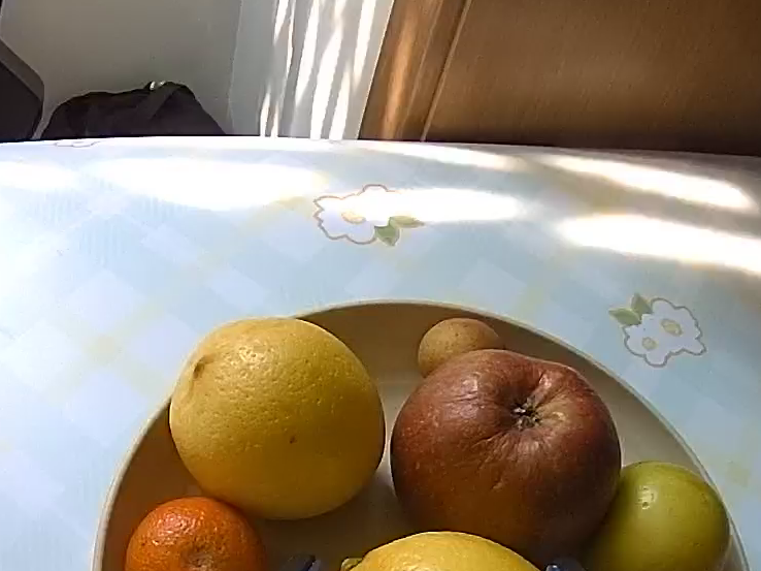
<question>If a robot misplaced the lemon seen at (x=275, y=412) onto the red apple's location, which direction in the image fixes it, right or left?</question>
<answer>left</answer>
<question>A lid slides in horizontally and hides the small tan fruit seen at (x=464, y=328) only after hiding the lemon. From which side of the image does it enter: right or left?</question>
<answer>left</answer>
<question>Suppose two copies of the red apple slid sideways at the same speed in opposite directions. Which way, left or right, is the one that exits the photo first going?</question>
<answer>right</answer>
